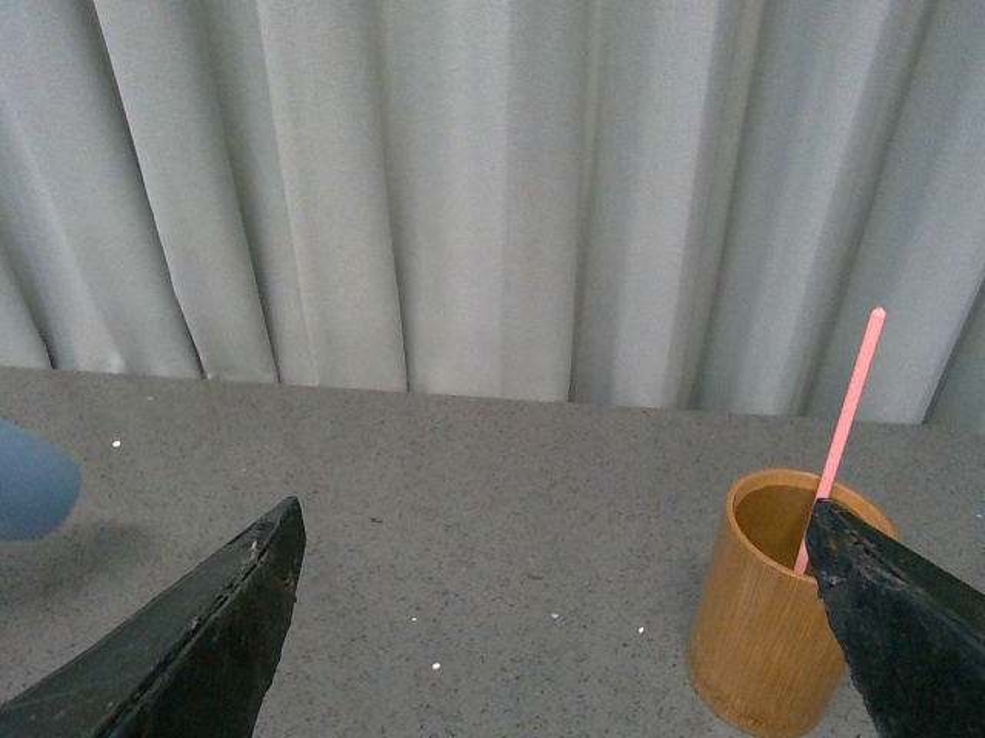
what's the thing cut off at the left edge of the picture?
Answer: a blue rounded object, partly visible
From this vantage point, how far off is the single pink chopstick @ x=847, y=420? Use m.
Answer: 0.320
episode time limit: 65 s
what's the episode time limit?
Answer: The episode time limit is 65 s.
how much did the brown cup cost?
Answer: Can't tell its price from a photo.
Give the fingertip-relative position of the round bamboo holder @ x=777, y=608, gripper frame. Use m. Use signs: + is right and up and forward.
Answer: (0.128, -0.172, 0.121)
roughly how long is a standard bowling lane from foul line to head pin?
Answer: about 18 m (60 ft)
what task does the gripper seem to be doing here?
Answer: putting a stick in a holder, or taking it out
